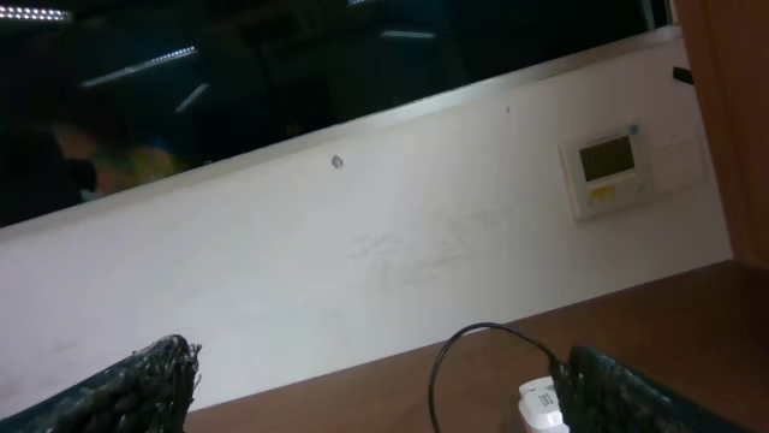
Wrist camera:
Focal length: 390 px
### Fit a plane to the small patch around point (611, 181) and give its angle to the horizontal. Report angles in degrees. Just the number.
89

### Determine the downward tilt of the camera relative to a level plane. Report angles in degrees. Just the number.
8

